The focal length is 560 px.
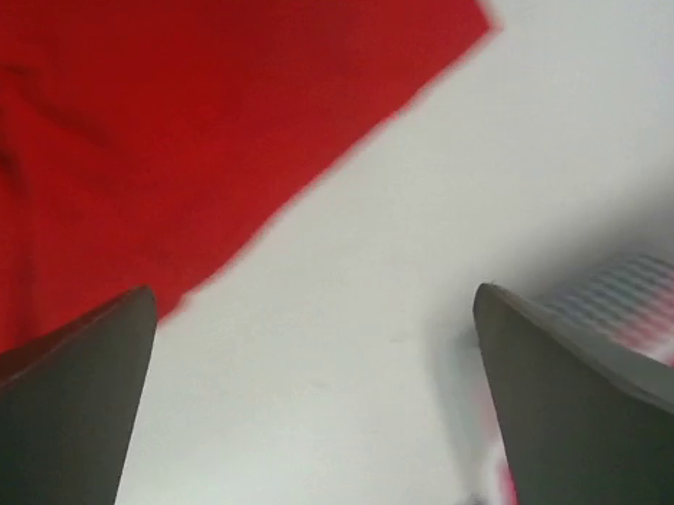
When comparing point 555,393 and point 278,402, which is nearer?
point 555,393

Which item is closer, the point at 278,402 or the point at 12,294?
the point at 12,294

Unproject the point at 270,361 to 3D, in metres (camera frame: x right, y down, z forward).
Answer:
(-0.042, 0.067, 0.342)

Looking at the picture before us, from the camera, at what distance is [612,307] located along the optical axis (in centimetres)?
39.8

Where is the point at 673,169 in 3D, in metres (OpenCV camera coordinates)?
(0.216, -0.054, 0.378)

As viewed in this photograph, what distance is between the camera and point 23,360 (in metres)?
0.088

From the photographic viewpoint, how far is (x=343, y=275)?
32.8 centimetres

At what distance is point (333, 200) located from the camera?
0.300 m

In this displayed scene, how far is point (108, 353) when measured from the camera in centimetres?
11.2

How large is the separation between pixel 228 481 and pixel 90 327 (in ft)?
1.042

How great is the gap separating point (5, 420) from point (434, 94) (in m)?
0.256

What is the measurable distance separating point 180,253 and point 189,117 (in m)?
0.072

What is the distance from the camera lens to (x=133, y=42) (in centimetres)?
22.2

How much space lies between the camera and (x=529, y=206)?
1.152ft

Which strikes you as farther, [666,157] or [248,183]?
[666,157]

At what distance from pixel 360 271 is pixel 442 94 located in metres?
0.108

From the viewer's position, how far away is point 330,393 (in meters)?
0.375
